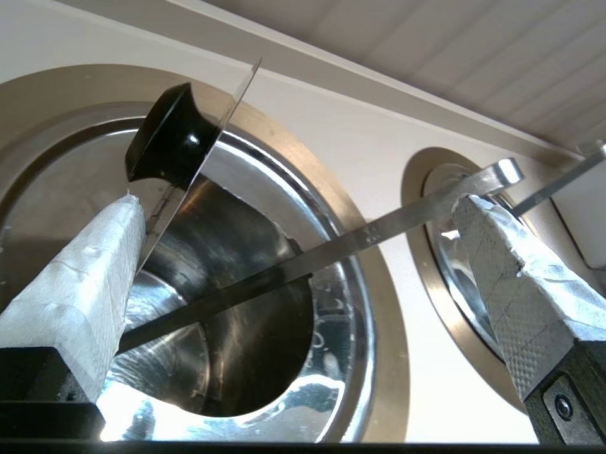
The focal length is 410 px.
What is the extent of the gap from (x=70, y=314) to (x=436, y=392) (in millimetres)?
298

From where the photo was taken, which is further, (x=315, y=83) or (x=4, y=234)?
(x=315, y=83)

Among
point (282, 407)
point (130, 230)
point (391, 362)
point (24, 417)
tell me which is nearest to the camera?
point (24, 417)

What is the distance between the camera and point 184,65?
0.295 meters

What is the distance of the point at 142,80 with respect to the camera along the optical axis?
0.258 m

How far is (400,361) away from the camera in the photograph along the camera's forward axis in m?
0.294

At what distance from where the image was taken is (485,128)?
0.569 metres

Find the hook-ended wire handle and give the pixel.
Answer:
[366, 234]

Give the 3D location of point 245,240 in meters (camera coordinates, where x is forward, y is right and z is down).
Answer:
(0.259, -0.037, 0.009)

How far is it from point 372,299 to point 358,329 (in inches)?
1.30

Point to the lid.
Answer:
(176, 140)

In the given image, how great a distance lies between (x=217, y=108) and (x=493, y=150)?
0.467m

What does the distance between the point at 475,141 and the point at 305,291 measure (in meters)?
0.426

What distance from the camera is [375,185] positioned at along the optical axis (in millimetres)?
392

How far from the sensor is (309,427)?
0.220 m

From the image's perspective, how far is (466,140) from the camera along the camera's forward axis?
569 mm

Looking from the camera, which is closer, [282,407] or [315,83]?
[282,407]

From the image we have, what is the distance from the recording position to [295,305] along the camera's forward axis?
261 millimetres

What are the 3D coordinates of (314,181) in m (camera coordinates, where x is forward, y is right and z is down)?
(0.322, 0.008, -0.035)
